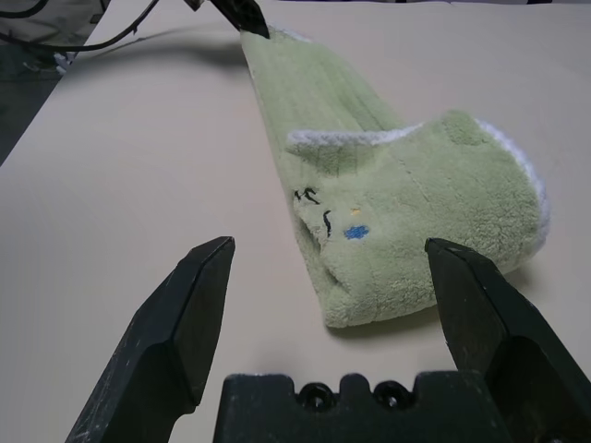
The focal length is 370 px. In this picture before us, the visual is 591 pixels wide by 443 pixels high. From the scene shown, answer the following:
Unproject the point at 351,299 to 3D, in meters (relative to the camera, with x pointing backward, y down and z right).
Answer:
(-0.167, 0.035, 0.027)

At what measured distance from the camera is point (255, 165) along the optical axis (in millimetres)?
269

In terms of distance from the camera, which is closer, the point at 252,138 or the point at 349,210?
the point at 349,210

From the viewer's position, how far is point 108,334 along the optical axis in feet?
0.55

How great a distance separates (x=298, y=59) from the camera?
1.215 feet

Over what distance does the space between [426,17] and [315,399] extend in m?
0.69

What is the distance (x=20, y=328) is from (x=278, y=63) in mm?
304

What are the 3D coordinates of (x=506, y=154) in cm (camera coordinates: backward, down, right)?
(-18.5, -3.5, 11.0)

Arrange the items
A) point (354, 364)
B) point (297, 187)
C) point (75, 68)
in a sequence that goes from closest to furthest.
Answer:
point (354, 364)
point (297, 187)
point (75, 68)

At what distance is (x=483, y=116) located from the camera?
35.2 centimetres

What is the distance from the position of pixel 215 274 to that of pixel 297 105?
0.24 m

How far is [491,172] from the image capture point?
0.597ft

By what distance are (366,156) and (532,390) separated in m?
0.18

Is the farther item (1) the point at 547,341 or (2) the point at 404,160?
(2) the point at 404,160

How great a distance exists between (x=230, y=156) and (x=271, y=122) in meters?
0.05

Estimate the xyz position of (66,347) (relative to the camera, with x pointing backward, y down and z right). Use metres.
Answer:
(-0.161, 0.056, -0.100)

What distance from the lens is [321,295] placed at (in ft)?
0.60

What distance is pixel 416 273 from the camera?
17.0 centimetres

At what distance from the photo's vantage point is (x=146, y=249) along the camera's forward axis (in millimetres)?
204

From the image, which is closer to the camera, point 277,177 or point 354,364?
point 354,364

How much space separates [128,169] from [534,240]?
9.81 inches

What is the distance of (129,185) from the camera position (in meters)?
0.24

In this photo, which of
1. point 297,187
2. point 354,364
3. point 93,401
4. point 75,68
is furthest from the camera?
point 75,68
